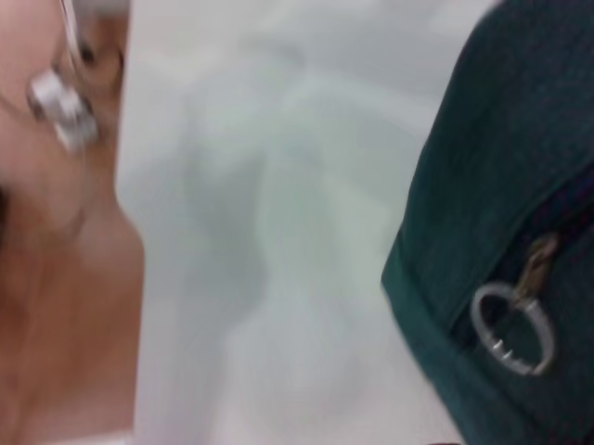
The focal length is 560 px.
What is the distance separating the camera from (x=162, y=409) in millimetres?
305

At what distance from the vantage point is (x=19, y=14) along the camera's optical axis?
1712 mm

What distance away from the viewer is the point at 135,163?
0.404m

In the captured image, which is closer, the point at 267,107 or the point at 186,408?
the point at 186,408

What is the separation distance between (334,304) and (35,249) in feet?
3.972

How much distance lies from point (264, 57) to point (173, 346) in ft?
0.785

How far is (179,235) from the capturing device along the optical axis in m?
0.366

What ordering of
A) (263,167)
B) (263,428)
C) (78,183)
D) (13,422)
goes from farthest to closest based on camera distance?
(78,183)
(13,422)
(263,167)
(263,428)

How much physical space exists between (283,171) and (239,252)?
68 mm

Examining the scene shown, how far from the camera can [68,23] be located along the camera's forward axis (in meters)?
1.565

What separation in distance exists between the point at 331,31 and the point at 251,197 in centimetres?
16.7

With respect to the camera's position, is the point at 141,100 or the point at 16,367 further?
the point at 16,367

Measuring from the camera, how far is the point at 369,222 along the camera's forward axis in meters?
0.353

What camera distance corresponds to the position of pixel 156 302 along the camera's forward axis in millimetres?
341

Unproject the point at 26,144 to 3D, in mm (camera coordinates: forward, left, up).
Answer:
(1511, 737, 216)

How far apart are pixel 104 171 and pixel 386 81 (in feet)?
3.819

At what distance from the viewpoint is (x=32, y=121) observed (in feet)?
5.060

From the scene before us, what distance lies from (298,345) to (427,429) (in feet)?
0.263

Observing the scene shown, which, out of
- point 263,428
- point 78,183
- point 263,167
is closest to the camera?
point 263,428

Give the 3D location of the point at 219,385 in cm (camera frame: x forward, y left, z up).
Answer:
(30.8, 4.6, -8.8)

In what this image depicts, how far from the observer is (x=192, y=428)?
11.71 inches

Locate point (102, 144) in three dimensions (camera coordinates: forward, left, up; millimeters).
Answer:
(1481, 525, 213)

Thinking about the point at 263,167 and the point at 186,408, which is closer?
the point at 186,408
